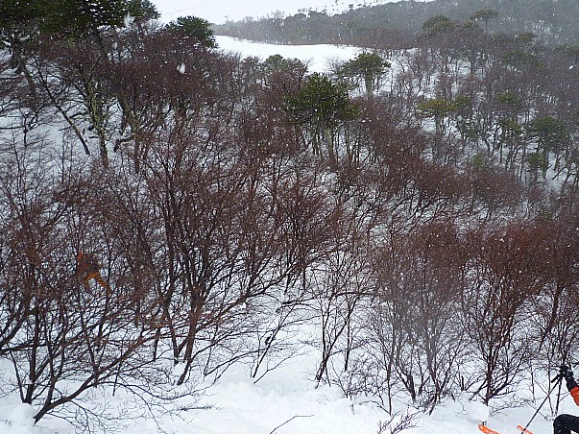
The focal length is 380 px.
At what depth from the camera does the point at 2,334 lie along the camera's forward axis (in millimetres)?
7936

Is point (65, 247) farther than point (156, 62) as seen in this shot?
No

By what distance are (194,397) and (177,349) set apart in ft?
6.37

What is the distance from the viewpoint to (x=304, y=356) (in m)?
11.9

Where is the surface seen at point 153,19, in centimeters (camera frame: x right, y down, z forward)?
(-1239, -1811, 3705)

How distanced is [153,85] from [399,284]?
599 inches

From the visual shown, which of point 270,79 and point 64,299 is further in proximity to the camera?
point 270,79

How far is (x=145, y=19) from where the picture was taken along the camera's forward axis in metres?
32.8

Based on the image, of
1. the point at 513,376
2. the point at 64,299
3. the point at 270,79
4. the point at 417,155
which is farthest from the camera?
the point at 270,79

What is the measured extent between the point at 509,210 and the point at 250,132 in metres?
23.0

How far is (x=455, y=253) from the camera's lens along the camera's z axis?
12484 mm

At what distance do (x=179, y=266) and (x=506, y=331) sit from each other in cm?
1040

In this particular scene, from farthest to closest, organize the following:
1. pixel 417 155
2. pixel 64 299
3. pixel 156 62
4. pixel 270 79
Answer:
1. pixel 270 79
2. pixel 417 155
3. pixel 156 62
4. pixel 64 299

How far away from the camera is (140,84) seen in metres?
19.1

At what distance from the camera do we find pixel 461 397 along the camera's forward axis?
388 inches

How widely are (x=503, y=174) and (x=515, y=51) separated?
29616 millimetres

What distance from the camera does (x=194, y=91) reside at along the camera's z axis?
67.3 ft

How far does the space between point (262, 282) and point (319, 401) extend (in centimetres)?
515

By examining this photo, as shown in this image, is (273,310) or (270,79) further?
(270,79)

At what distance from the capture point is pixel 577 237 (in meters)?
17.7

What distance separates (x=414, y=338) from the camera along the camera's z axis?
404 inches

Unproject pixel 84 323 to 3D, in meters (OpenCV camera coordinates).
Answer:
(-3.79, 1.98, 7.33)

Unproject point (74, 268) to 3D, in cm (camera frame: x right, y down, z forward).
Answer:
(-426, 104, 795)
